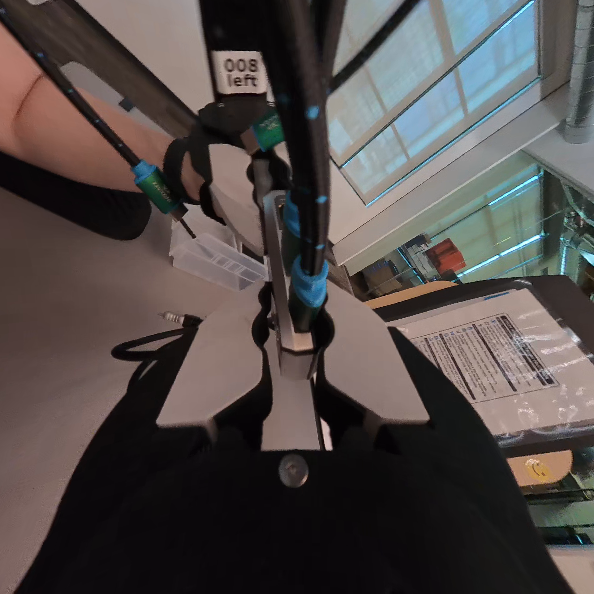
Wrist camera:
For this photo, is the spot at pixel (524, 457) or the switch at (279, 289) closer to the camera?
It looks like the switch at (279, 289) is nearer.
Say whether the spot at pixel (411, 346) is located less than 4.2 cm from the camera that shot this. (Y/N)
N
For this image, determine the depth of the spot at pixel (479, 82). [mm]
Depth: 2563 mm.
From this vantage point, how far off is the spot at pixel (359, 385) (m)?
The camera is 0.072 m from the spot at pixel (359, 385).
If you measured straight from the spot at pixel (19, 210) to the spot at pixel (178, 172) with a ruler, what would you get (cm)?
Around 21.6 cm.
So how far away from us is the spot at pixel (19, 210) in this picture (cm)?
28.0 cm from the camera.
